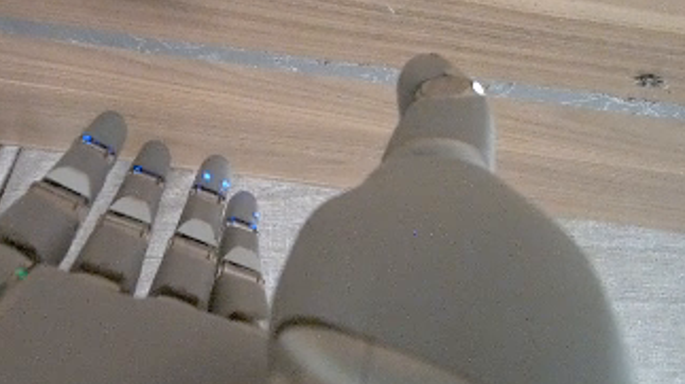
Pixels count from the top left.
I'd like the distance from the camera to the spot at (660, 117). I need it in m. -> 0.364m or so.
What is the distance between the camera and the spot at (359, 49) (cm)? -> Somewhere near 28.3cm.
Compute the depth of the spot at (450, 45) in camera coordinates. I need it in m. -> Roughly 0.280m.
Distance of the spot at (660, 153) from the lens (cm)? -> About 42.7cm from the camera.
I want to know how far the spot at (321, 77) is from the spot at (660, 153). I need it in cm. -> ~28.2cm
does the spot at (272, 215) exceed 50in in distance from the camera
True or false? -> False
